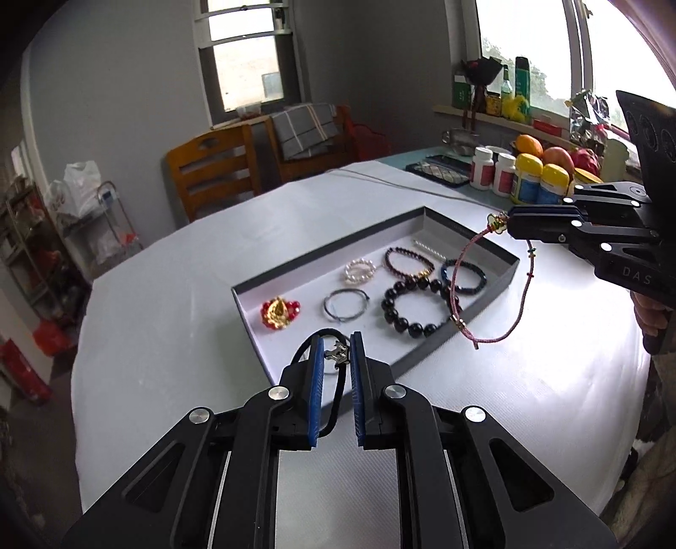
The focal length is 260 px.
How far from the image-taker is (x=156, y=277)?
14.83 inches

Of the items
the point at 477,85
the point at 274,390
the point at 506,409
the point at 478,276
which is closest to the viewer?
the point at 274,390

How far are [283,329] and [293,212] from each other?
0.280 metres

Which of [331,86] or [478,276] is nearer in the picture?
[478,276]

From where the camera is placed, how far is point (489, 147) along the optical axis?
52.7cm

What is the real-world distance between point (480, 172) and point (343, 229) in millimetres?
346

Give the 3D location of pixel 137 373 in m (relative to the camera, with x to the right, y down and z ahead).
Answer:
(-0.245, 0.115, 0.232)

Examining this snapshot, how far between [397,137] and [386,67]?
397 mm

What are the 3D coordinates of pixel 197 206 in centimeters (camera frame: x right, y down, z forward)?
(-65.8, -34.1, 106.3)

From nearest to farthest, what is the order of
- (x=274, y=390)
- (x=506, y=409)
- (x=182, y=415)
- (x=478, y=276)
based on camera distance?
(x=274, y=390) → (x=506, y=409) → (x=182, y=415) → (x=478, y=276)

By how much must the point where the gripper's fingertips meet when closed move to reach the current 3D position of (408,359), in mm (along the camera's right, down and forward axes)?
(57, 29, 66)

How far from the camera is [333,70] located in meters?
1.076

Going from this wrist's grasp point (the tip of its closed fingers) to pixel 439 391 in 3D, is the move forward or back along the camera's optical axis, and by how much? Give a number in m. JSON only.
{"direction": "forward", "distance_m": 0.070}

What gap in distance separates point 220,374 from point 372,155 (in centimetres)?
119.0

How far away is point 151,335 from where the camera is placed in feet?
0.908

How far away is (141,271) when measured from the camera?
39.9cm

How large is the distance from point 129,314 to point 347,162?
1174 mm

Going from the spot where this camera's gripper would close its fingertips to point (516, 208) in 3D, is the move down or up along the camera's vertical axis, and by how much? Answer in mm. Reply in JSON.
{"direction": "up", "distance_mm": 82}

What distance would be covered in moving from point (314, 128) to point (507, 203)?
0.953m

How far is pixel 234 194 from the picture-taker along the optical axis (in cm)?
111.3

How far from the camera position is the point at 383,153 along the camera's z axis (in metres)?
1.127

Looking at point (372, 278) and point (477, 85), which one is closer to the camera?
point (372, 278)

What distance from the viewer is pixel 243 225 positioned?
46.7 cm

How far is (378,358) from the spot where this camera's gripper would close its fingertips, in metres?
0.115

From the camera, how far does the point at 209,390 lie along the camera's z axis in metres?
0.219

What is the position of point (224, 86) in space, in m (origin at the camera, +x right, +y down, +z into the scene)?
(-0.572, -0.969, 0.949)

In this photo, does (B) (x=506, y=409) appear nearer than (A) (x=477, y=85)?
Yes
